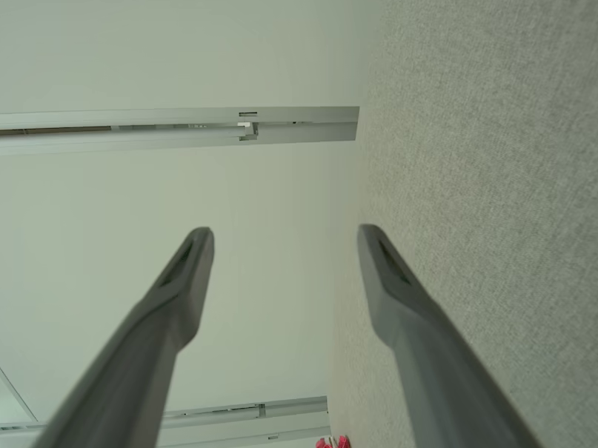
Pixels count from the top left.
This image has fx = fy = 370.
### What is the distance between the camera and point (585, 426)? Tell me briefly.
6.4 inches, roughly.

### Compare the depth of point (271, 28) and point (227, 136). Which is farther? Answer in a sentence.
That would be point (227, 136).

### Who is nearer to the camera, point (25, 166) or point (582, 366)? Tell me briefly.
Point (582, 366), it seems.

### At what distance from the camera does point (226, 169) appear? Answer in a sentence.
It's 30.0 inches away.

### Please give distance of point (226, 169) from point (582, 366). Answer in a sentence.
They're about 26.9 inches apart.

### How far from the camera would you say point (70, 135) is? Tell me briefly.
Roughly 26.7 inches from the viewpoint.

